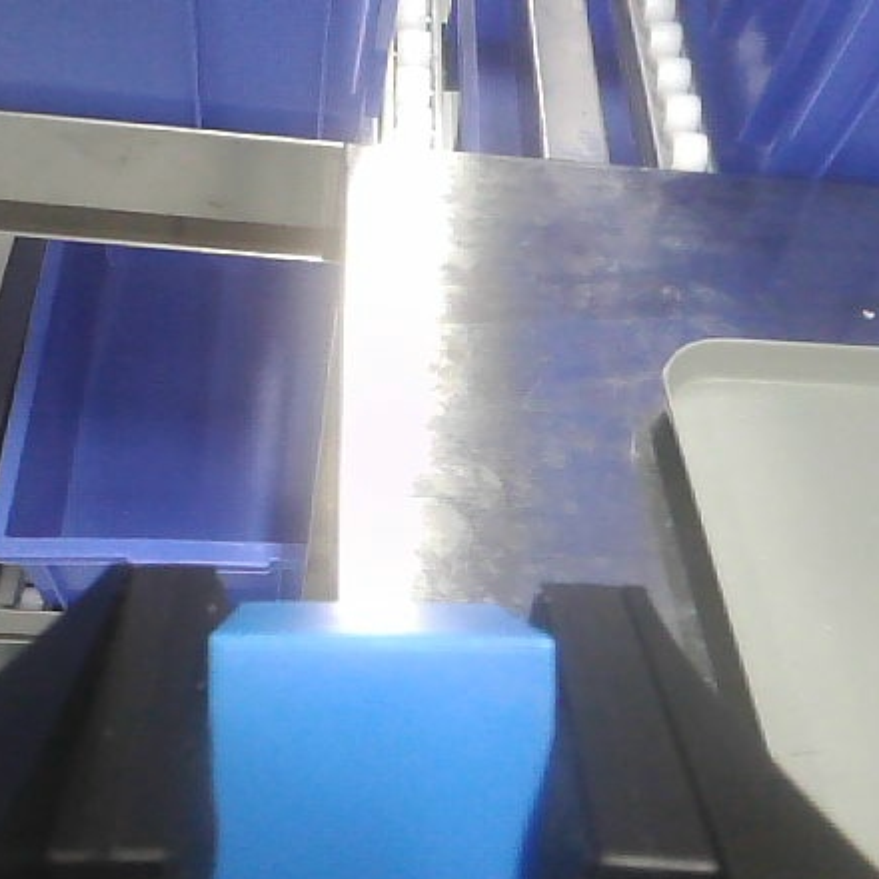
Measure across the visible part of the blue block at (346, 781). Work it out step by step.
Real size ≈ 2.9 cm
Opposite edges: (215, 780), (540, 784)
Size in the image = √((540 - 215)² + (784 - 780)²) = 325 px
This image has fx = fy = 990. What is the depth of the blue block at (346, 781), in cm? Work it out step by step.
Distance from the camera = focal length · real size / size in the image = 990 · 2.9 / 325 = 8.8 cm
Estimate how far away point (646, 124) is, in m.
0.652
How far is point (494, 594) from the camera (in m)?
0.364
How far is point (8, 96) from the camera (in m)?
0.537
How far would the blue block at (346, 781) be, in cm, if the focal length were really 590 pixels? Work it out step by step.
Distance from the camera = focal length · real size / size in the image = 590 · 2.9 / 325 = 5.3 cm
